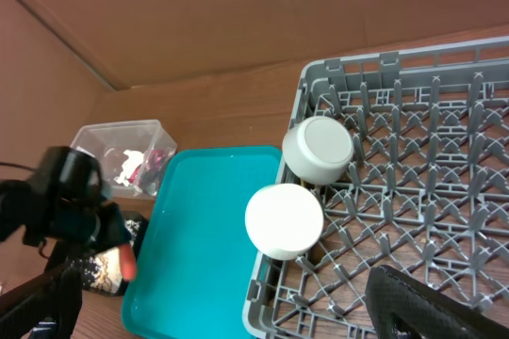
- Width of the white bowl at pixel (317, 141) please.
[1] 6.5 cm [2] 11.0 cm
- [2] 11.0 cm
- From the camera's point of view, is the teal tray at pixel (187, 291) or the white bowl at pixel (317, 141) farther away?
[1] the white bowl [2] the teal tray
- [2] the teal tray
- How far apart, point to point, are the white bowl at pixel (317, 141) and the teal tray at pixel (187, 291)?
[1] 36.8 cm [2] 19.6 cm
- [1] 36.8 cm
